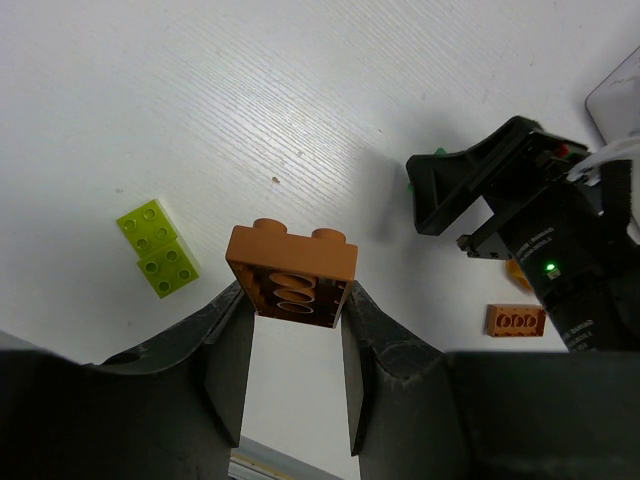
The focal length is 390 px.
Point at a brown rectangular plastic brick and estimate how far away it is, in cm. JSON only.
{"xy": [276, 260], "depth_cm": 9.4}
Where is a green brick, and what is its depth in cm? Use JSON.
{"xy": [170, 267], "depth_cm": 27.8}
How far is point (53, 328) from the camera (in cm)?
29.8
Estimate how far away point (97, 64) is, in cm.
28.0
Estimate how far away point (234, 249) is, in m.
0.095
